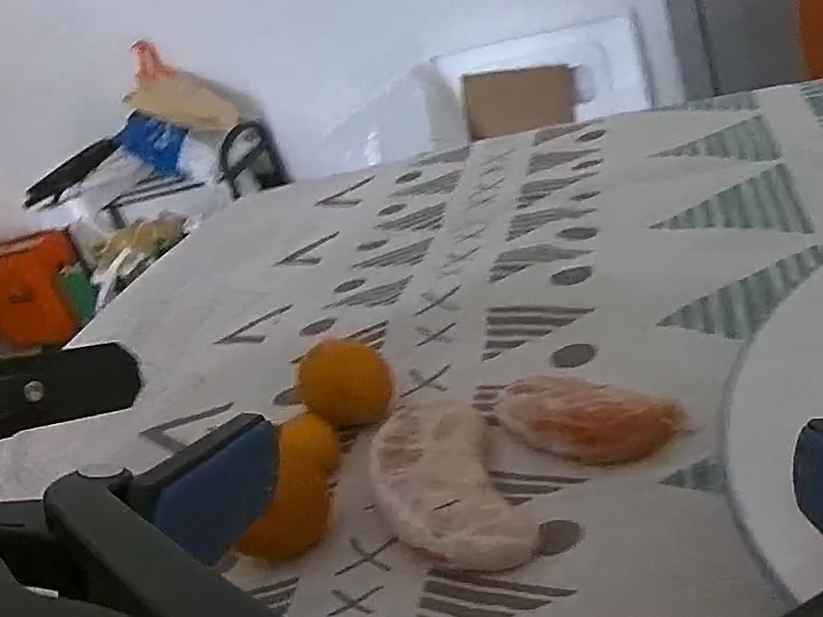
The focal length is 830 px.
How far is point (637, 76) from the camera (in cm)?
175.6
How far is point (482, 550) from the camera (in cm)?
23.3
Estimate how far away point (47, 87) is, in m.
2.05
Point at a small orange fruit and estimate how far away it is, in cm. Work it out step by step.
Location: (345, 380)
Opposite edges: (298, 383), (392, 383)
Size in the image = 392 − 298 = 94 px
Actual size ≈ 3.8 cm
Depth = focal length × actual size ÷ size in the image = 830 × 3.8 ÷ 94 = 33.6 cm
